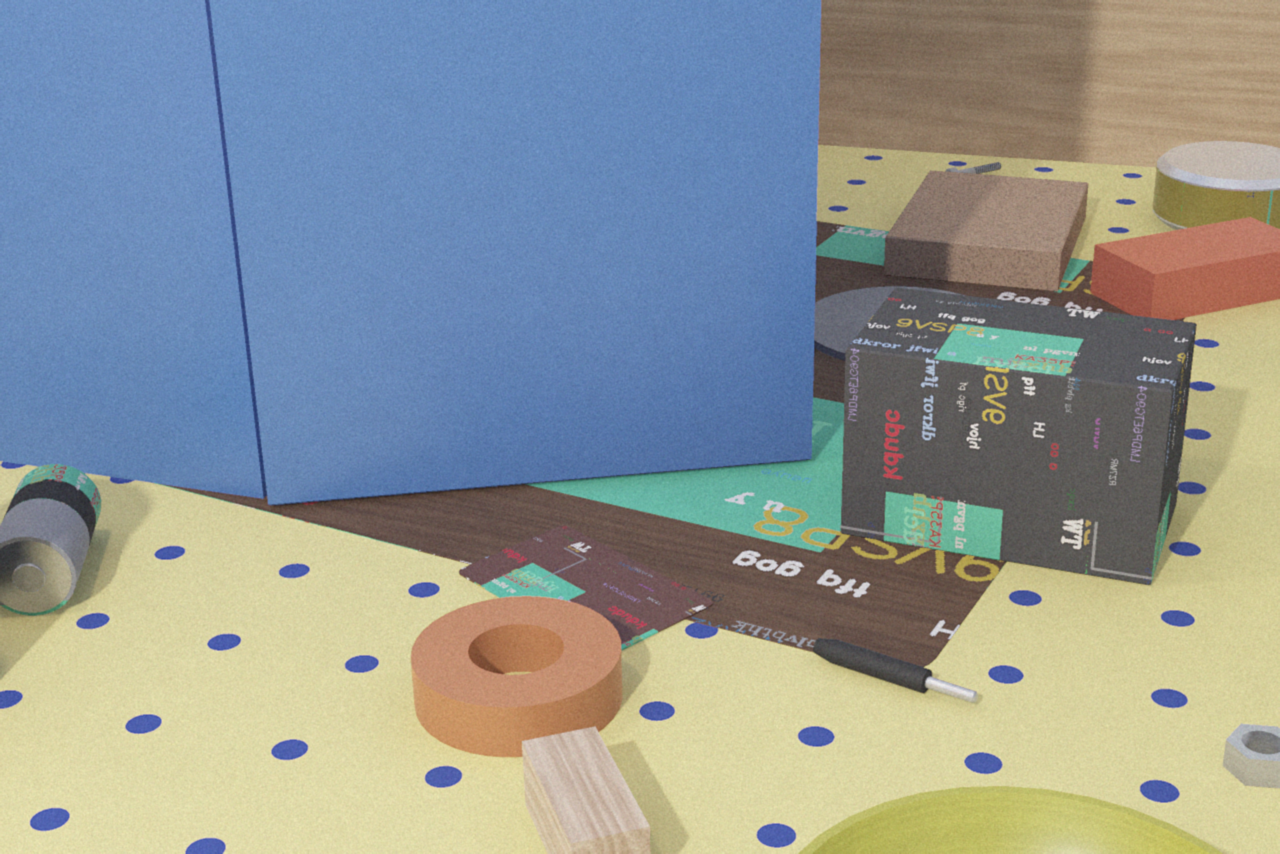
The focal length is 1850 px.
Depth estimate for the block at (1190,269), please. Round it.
91 cm.
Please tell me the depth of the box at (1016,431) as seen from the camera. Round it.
68 cm.
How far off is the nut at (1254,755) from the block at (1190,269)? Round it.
40 cm.
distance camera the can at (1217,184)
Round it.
102 cm.
